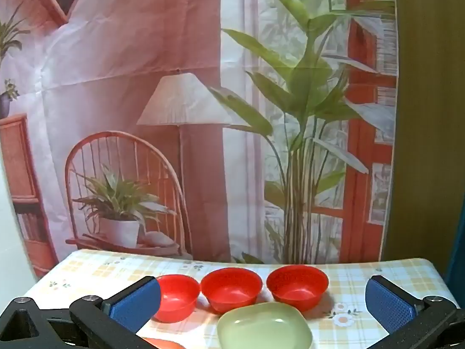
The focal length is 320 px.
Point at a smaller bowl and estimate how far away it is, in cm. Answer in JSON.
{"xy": [180, 291], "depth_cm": 59.9}
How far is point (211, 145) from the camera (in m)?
0.740
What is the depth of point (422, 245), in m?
0.770
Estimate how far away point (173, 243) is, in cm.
86.6
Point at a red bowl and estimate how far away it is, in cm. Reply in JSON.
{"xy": [230, 289], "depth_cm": 63.0}
